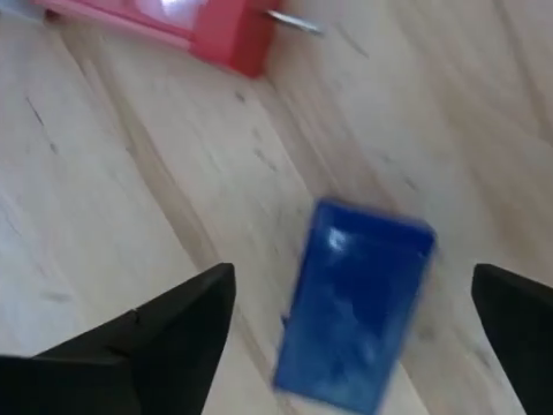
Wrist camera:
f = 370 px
How far are you from the small blue block at (353, 306)? Measure from the fingertips. Measure in inches.

0.4 inches

